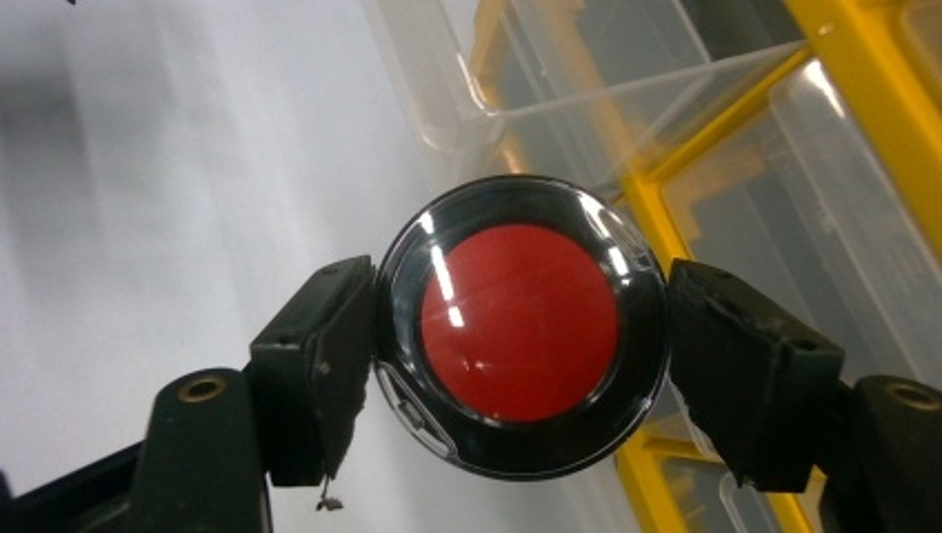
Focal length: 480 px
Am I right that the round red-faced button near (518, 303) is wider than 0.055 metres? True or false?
False
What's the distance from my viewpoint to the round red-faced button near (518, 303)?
Roughly 0.083 metres
